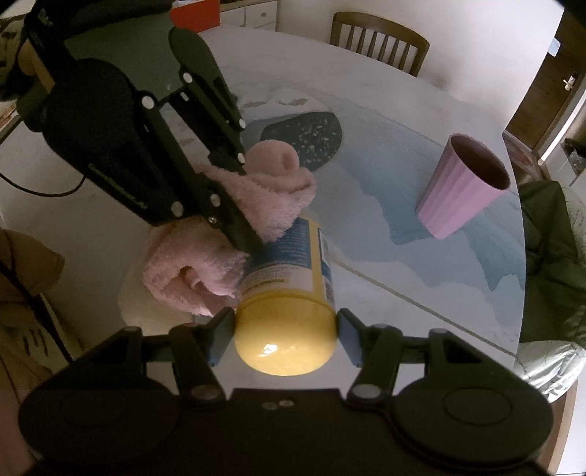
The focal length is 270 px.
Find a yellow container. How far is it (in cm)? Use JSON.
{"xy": [285, 333], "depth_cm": 12.1}
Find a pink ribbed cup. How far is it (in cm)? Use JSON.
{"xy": [471, 177], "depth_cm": 19.0}
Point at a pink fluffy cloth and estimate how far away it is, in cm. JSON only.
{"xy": [273, 187], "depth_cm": 16.1}
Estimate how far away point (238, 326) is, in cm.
13.0
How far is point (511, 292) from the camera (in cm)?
24.8
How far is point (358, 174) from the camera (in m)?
0.31
